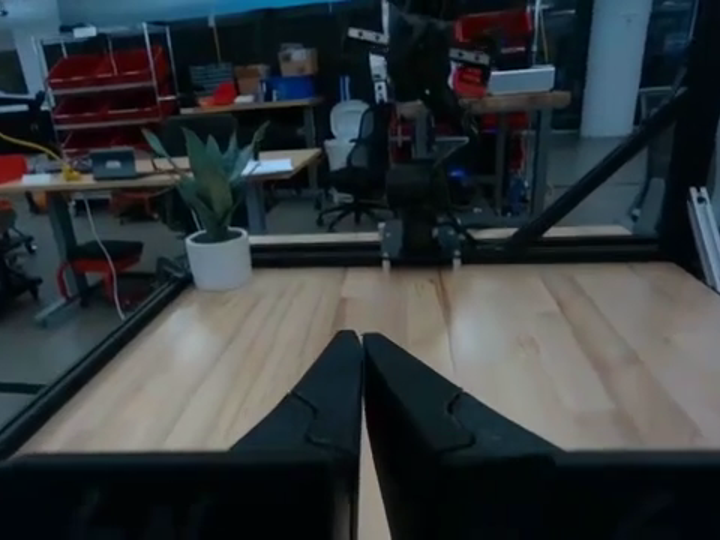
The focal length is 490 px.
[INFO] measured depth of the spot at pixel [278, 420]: 6.5 centimetres
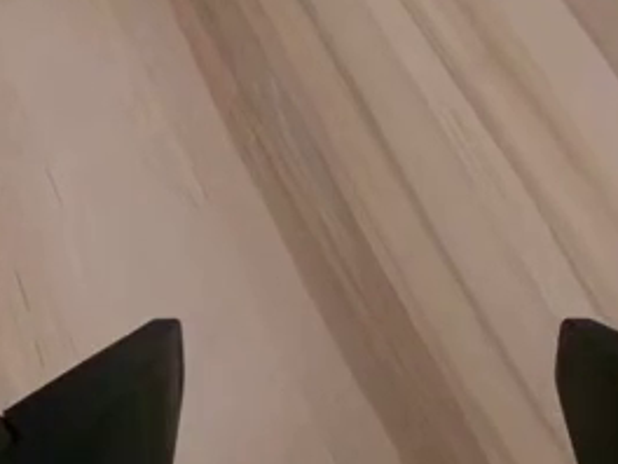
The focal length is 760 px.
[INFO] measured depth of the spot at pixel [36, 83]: 30.1 centimetres
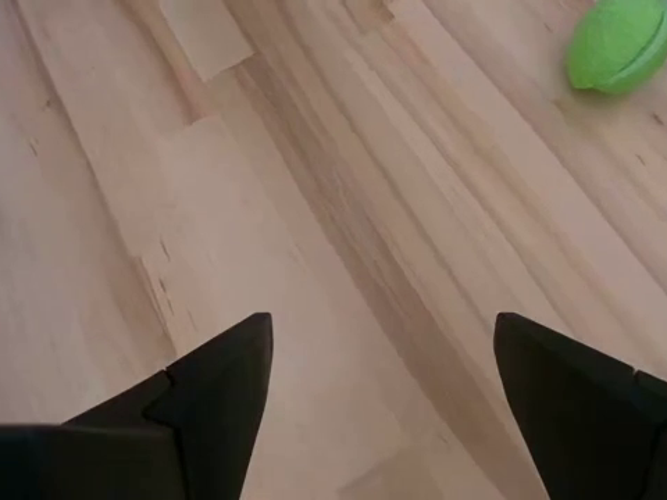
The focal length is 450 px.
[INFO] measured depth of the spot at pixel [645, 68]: 24.5 centimetres
